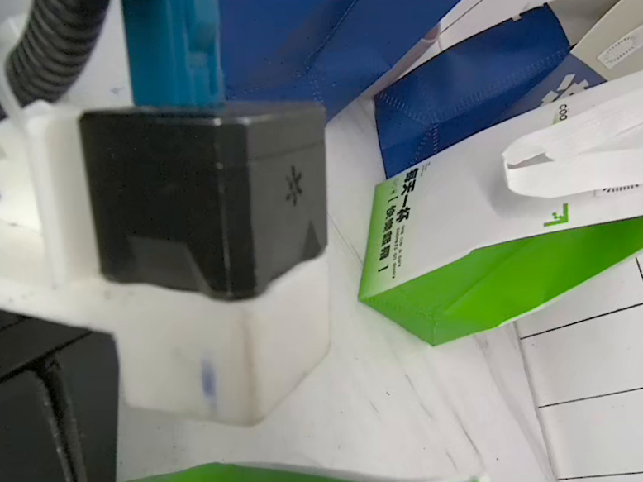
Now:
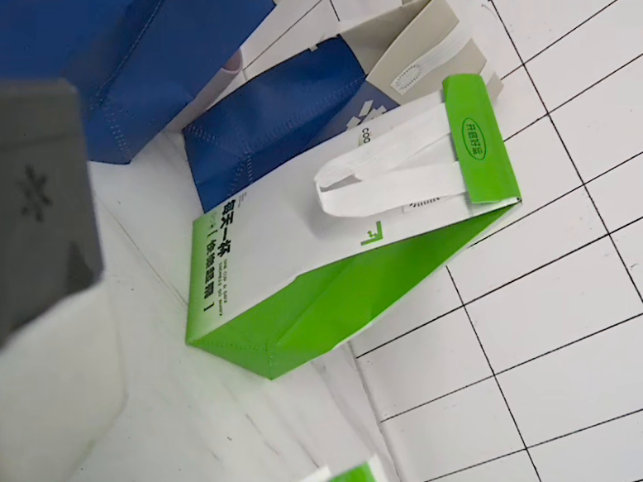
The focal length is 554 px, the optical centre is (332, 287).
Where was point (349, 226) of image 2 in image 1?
[533, 206]
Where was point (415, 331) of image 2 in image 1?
[589, 321]
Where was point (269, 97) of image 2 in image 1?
[463, 68]
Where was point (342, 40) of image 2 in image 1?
[549, 9]
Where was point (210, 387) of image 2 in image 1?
[376, 343]
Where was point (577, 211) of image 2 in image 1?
out of view
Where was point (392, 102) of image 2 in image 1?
[597, 76]
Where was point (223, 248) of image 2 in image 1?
[402, 214]
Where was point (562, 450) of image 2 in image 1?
out of view
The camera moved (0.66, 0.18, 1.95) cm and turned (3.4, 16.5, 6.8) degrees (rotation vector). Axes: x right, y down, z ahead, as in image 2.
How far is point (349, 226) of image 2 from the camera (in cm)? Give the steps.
In image 1: (533, 206)
Lens distortion: small
With the camera's turn undone = (533, 206) rotated by (-3.4, -16.5, -6.8) degrees = (357, 230)
Parallax in x = 357 - 349 = 8 px, too small to triangulate
Depth ≈ 38.4 cm
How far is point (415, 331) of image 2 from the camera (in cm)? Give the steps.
In image 1: (589, 321)
Lens distortion: small
With the camera's turn undone = (589, 321) rotated by (-3.4, -16.5, -6.8) degrees = (418, 331)
Parallax in x = 418 - 415 = 3 px, too small to triangulate
Depth ≈ 65.3 cm
